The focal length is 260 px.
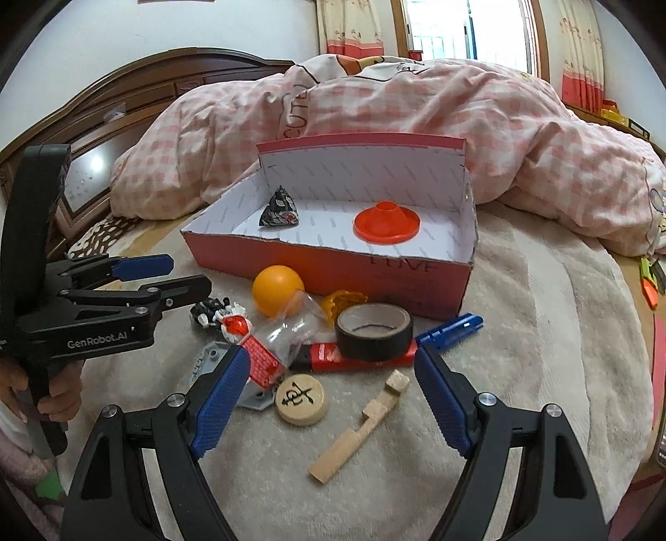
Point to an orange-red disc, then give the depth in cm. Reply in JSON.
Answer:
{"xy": [387, 227], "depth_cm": 25.0}

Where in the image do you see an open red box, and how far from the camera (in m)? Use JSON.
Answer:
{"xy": [416, 287], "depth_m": 0.162}

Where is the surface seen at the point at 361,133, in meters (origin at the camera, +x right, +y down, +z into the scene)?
(0.032, -0.166, 0.255)

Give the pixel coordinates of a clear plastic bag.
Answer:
(291,329)

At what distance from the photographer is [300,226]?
29.4 centimetres

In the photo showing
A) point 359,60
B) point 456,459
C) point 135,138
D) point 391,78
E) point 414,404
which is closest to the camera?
point 456,459

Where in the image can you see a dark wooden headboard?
[137,100]

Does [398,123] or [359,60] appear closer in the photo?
[398,123]

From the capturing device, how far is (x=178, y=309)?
21.9 centimetres

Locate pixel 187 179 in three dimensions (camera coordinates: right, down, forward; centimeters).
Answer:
(-26.2, -18.0, 38.2)

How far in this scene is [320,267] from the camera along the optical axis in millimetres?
186

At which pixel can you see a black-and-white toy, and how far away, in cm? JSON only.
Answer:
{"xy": [217, 312], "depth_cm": 17.9}

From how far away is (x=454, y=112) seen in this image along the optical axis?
23.4 cm

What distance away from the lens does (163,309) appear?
12.8cm

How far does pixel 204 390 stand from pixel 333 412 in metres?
0.084

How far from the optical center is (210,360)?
167 millimetres

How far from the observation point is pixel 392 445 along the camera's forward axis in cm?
11.4

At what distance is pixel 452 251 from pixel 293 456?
211 millimetres

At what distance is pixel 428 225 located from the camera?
25.7 cm

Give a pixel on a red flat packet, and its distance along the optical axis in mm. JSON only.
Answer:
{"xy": [329, 356], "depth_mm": 154}

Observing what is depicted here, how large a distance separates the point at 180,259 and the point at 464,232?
326 millimetres

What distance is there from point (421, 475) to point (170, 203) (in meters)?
0.528

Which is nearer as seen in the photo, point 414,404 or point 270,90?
point 414,404
